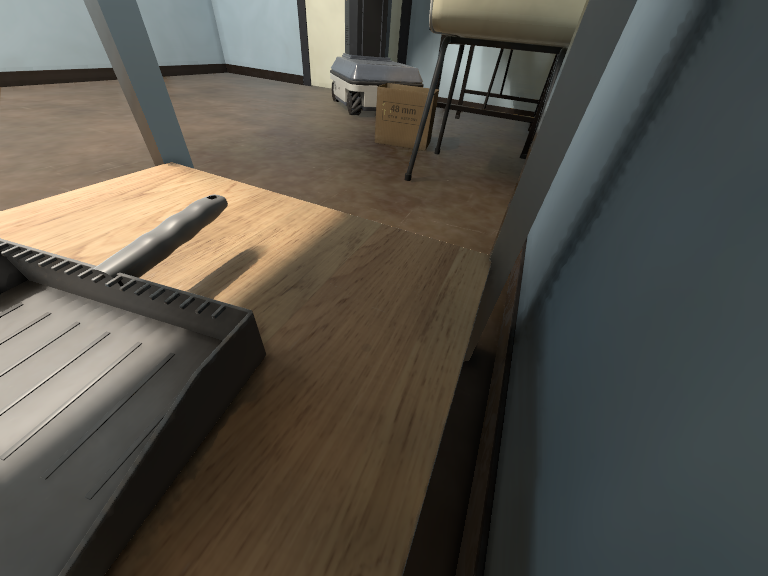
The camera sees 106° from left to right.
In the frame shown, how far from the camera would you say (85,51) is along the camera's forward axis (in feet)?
6.28

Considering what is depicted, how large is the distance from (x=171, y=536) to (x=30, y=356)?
0.17 meters

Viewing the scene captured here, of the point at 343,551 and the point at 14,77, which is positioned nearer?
the point at 343,551

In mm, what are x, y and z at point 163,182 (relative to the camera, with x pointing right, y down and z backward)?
(-337, -161, -441)

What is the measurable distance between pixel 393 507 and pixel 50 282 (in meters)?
0.34

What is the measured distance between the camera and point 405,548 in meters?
0.15

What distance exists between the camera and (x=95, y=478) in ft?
0.51

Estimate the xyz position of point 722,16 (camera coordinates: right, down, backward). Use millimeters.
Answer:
(208, -167, -178)

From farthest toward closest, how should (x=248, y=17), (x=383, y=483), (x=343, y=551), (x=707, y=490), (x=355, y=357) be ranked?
(x=248, y=17), (x=355, y=357), (x=383, y=483), (x=343, y=551), (x=707, y=490)

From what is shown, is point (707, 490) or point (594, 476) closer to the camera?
point (707, 490)

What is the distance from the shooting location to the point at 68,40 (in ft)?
6.01

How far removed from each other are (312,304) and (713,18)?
13.77 inches

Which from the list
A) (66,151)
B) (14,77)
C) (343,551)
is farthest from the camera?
(14,77)

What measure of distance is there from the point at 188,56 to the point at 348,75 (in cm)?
182.1

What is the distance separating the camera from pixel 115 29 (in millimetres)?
385

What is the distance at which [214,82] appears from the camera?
233.1cm

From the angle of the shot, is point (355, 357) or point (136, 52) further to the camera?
point (136, 52)

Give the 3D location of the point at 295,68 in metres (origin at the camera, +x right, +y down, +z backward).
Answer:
(-0.776, -1.925, -2.532)

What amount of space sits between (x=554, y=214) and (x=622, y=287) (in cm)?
32.8

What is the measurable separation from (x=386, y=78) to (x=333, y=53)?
1.01 m

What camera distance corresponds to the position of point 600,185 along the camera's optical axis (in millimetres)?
291

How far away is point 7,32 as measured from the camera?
1620mm

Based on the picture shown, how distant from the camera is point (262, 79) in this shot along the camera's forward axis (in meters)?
2.65
